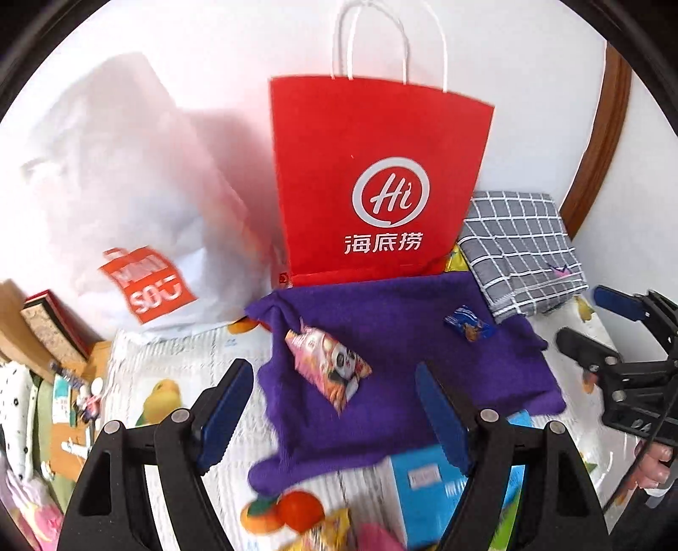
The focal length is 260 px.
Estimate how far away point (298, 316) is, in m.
0.313
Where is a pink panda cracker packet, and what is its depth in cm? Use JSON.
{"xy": [323, 360], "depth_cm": 23.4}
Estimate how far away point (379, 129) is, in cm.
19.1
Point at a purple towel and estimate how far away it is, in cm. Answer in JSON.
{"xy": [389, 320], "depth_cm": 32.6}
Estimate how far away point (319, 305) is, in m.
0.320
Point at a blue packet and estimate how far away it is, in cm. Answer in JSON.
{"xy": [465, 322], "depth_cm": 31.2}
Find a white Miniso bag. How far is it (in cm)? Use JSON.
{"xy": [154, 243], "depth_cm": 18.1}
